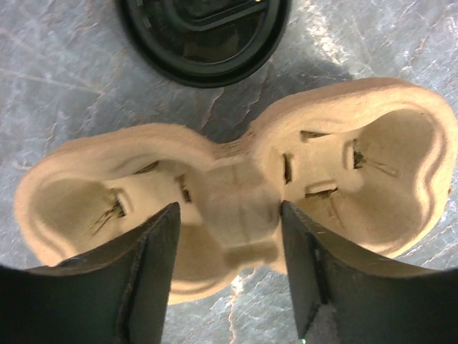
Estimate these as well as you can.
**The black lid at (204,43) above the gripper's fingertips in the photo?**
Yes

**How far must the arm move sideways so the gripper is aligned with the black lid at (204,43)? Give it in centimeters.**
1.3 cm left

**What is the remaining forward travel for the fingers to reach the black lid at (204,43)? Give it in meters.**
Around 0.058 m

